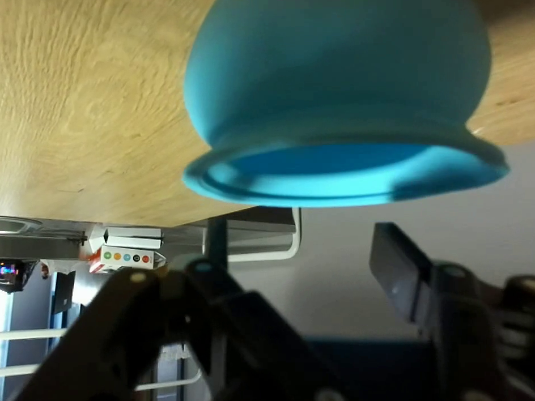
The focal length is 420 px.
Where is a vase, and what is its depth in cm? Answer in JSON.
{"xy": [342, 79], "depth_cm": 10.1}
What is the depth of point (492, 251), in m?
0.685
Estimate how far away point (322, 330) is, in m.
0.997
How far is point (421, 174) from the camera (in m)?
0.154
